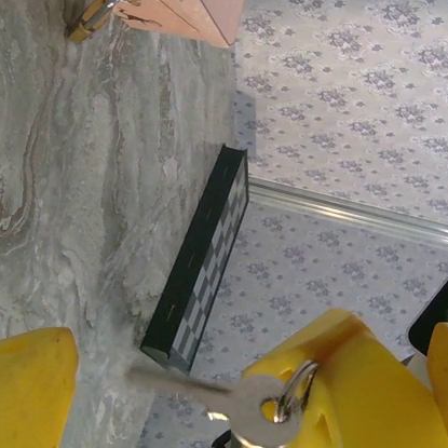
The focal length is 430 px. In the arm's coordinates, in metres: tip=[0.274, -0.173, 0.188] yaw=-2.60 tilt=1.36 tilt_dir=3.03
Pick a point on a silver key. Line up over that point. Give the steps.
Silver key: at (235, 404)
Where the gripper would land: (250, 348)
Gap right in the image ≈ -0.011 m
Gap up in the image ≈ 0.008 m, ignoring height (the point only appears below the landing spot because of the viewpoint)
Image right, in the arm's axes = (cos(yaw), sin(yaw)) = (cos(-2.60), sin(-2.60)) = (-0.857, -0.516)
Image up, in the arm's axes = (-sin(yaw), cos(yaw)) = (0.516, -0.857)
Move = gap right * image right + gap up * image up = -0.011 * (-0.857, -0.516) + 0.008 * (0.516, -0.857) = (0.014, -0.001) m
Target = tip + move = (0.274, -0.173) + (0.014, -0.001) = (0.288, -0.174) m
Length of the move = sqrt(0.014^2 + (-0.001)^2) = 0.014 m
Lined up before the move (within 0.02 m)? 0.014 < 0.02, so yes
